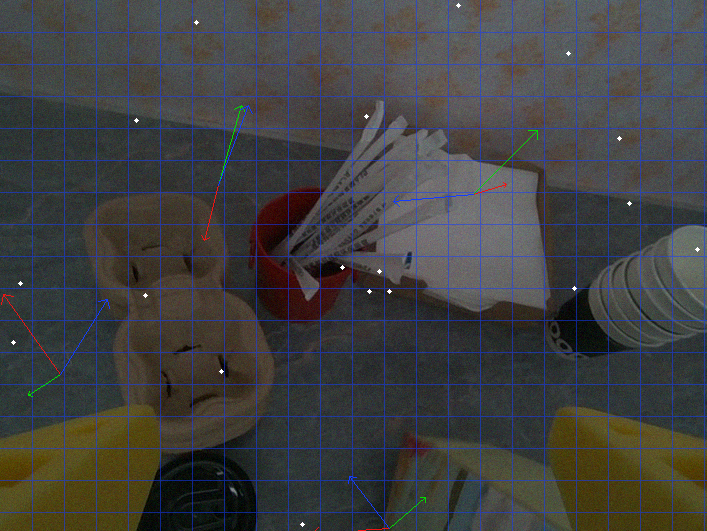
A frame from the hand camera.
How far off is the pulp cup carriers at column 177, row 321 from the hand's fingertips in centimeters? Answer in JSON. {"value_cm": 27.8}
